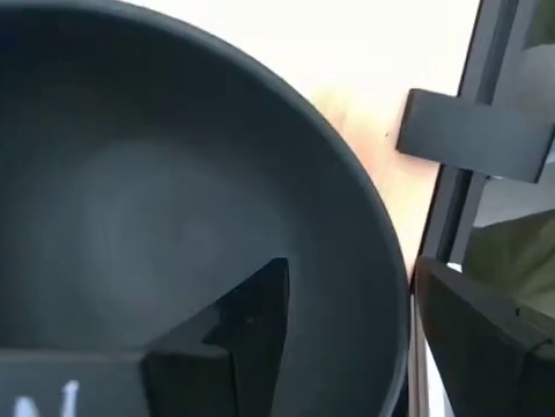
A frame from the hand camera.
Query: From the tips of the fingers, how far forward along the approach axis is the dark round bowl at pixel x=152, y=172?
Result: It's 4.8 cm.
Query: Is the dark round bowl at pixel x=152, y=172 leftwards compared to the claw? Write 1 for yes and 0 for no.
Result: 1
